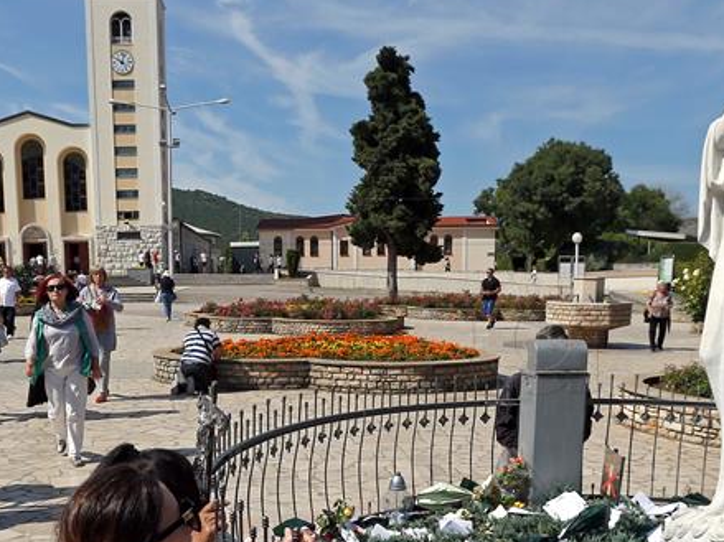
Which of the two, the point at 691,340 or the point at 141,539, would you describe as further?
the point at 691,340

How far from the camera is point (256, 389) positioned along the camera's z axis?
40.7ft

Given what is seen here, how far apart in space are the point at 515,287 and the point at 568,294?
8029 mm

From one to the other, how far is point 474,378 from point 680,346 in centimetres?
897

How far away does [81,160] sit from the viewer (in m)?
52.4

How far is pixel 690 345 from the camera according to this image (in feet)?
61.9

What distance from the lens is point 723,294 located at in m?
3.34

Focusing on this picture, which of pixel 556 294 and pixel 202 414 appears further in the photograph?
pixel 556 294

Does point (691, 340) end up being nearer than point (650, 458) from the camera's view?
No

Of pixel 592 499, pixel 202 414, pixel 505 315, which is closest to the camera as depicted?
pixel 202 414

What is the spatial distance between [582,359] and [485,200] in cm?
6577

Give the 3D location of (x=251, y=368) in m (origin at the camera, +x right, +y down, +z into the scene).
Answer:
(-1.78, 1.61, 12.41)

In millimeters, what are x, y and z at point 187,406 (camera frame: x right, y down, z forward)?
(-2471, 1943, 10876)

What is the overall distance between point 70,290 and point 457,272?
1769 inches

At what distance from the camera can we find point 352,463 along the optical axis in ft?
26.8

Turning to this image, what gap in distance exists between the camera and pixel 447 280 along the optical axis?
44221 millimetres

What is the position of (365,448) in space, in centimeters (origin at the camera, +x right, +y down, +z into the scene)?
(5, 220, 921)

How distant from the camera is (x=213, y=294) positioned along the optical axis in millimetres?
37983

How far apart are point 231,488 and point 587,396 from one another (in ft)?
12.4

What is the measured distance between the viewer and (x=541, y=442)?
5805mm

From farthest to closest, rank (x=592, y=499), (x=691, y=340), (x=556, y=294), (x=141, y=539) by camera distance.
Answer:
1. (x=556, y=294)
2. (x=691, y=340)
3. (x=592, y=499)
4. (x=141, y=539)

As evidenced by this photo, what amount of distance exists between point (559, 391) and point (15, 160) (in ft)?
171

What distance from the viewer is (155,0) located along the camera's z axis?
48.2 metres
